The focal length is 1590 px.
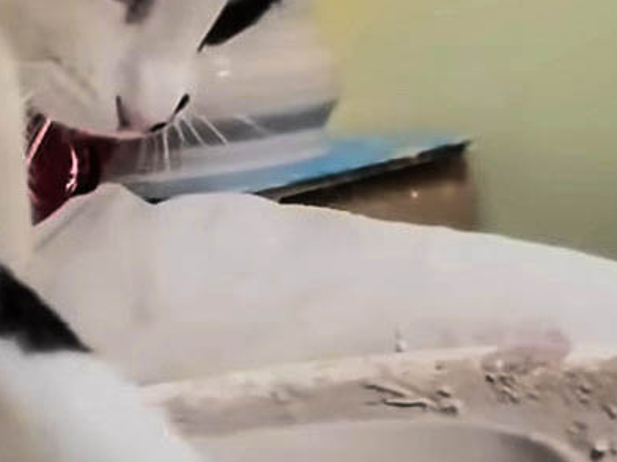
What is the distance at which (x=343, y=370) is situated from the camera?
31.0 inches

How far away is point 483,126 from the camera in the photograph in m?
1.51

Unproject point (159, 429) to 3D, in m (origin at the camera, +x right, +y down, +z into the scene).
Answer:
(-0.04, 0.06, 0.48)

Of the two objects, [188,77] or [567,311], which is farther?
[567,311]

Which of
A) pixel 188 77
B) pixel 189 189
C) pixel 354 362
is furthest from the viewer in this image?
pixel 189 189

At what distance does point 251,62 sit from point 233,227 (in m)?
0.30

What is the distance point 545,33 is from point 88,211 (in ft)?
1.63

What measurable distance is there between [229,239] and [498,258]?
20 centimetres

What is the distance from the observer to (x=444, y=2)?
60.4 inches

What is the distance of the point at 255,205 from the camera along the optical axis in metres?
1.17

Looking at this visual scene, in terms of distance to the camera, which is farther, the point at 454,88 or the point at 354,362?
the point at 454,88

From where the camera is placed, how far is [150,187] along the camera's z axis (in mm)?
1382

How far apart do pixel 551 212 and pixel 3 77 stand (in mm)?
838

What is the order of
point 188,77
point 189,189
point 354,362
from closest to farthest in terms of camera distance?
point 188,77
point 354,362
point 189,189

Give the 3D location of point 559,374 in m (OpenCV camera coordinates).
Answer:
(0.12, 0.07, 0.76)

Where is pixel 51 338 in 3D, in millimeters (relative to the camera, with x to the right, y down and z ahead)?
(-76, 32, 482)

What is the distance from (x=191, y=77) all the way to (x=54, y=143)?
0.62 m

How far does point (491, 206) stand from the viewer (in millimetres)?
1505

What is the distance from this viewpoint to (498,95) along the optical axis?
4.90 ft

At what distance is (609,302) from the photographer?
94 centimetres

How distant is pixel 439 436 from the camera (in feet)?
1.95

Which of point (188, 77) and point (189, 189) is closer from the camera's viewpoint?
point (188, 77)

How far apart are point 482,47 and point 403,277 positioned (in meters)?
0.55
